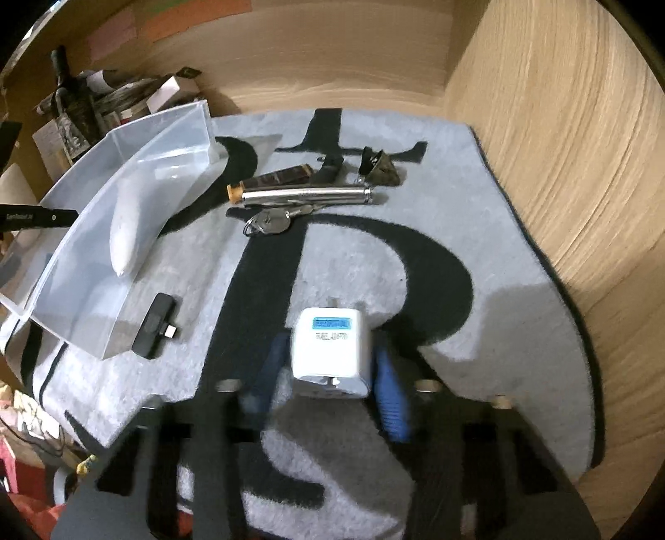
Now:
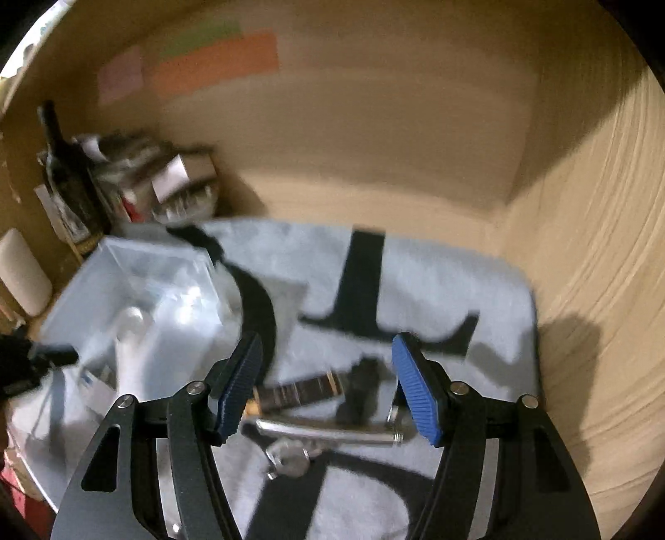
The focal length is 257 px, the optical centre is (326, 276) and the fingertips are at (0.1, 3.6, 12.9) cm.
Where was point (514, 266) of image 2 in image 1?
[456, 122]
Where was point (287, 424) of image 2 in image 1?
[269, 191]
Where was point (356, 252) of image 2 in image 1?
[319, 117]
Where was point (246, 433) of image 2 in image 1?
[230, 214]
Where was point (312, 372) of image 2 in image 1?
[289, 167]
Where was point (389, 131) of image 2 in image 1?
[340, 41]
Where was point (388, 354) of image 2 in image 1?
[352, 158]
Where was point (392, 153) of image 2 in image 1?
[343, 56]
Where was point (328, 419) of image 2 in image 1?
[304, 187]
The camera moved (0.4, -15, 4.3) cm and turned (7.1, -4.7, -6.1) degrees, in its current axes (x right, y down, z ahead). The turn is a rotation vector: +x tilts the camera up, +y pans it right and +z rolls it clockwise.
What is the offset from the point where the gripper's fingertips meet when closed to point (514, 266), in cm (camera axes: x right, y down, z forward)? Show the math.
Match in image 1: (456, 122)
Lens distortion: too large to triangulate
Depth by eye ~ 24.5 cm
Right of the camera ~ 22.4 cm
Down from the camera ~ -1.2 cm
From the fingertips = (right, down, depth) - fingertips = (22.4, -1.2, 24.5) - (0.1, 3.6, 12.9) = (22.3, -4.8, 11.6) cm
If I closed now, would that point be between the fingertips? no
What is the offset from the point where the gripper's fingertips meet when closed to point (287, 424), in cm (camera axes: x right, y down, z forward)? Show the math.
Match in image 1: (269, 191)
Lens distortion: too large to triangulate
Depth by eye ~ 16.0 cm
Right of the camera ~ -2.8 cm
Down from the camera ~ 10.6 cm
From the fingertips = (right, down, depth) - fingertips = (-2.8, 10.6, 16.0) - (0.1, 3.6, 12.9) = (-2.9, 7.0, 3.1) cm
If I closed now, would that point be between the fingertips? no
